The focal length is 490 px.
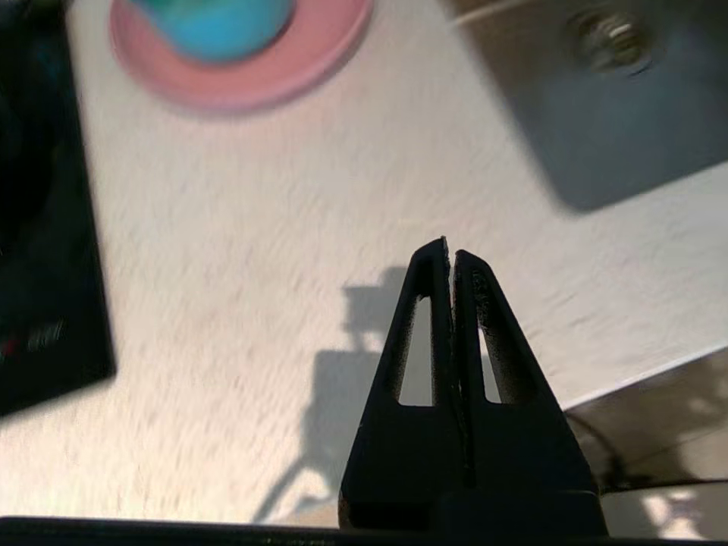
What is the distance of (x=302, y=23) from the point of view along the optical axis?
1.291 ft

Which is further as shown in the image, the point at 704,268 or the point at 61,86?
the point at 61,86

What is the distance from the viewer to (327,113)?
1.159ft

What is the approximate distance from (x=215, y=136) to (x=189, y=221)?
0.067 metres

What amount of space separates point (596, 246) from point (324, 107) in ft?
0.681

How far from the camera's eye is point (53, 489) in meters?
0.291

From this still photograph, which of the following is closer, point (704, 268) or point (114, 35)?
point (704, 268)

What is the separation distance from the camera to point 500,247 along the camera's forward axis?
0.982 ft

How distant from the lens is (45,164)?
1.209 feet

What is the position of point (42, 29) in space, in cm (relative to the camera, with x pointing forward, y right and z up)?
(42.1, -26.1, 19.8)

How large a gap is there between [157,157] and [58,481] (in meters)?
0.215

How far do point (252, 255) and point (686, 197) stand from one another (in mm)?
275

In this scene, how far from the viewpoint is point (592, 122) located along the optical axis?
1.083 feet

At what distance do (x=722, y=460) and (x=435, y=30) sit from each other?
3.227 ft

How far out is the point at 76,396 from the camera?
308 millimetres

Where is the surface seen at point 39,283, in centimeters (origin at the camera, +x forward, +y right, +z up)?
(33.5, -21.1, -0.7)

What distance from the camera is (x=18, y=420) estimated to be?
0.308 m

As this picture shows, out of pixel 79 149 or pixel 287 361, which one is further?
pixel 79 149

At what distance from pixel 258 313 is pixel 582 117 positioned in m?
0.253

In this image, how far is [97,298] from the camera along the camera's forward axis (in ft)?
1.065

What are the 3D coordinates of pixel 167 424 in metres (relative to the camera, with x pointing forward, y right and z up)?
(0.293, -0.114, -0.088)
